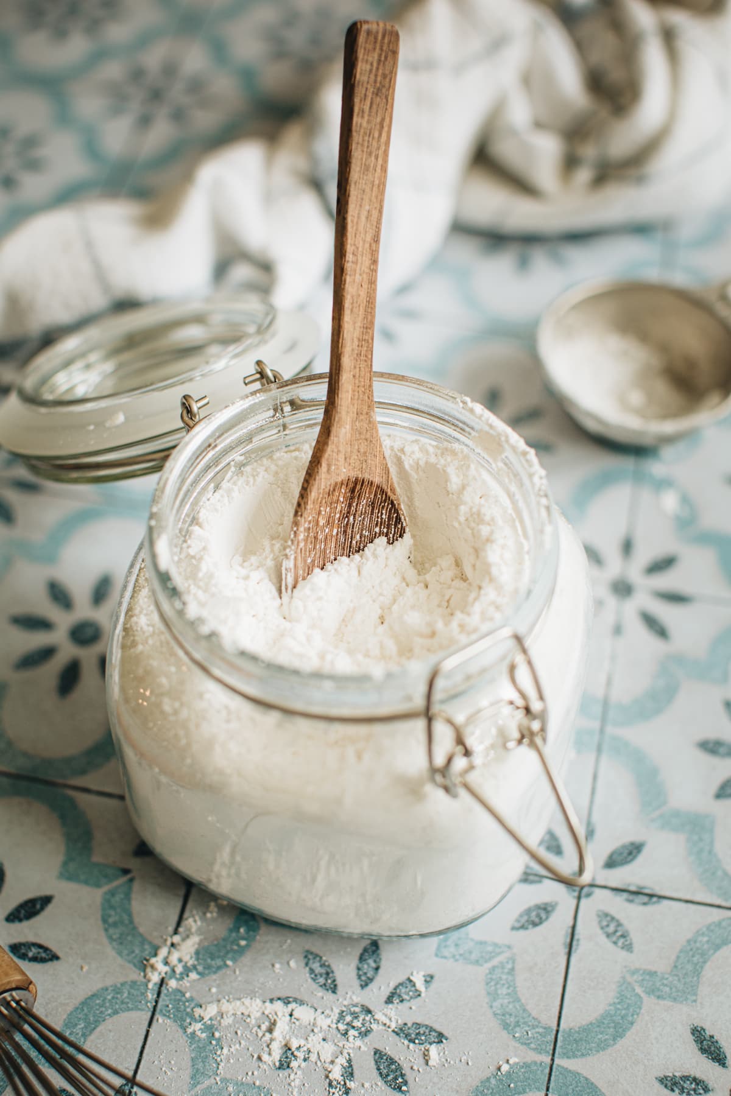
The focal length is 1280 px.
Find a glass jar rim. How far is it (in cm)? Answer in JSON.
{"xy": [332, 685], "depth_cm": 31.2}
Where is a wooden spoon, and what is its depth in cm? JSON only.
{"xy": [348, 416], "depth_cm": 35.8}
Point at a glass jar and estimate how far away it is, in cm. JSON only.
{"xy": [349, 742], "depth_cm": 33.5}
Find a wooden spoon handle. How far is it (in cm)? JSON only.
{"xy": [360, 206], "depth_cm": 33.2}
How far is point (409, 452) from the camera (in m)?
0.39
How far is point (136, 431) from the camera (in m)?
0.40
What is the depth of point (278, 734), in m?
0.34
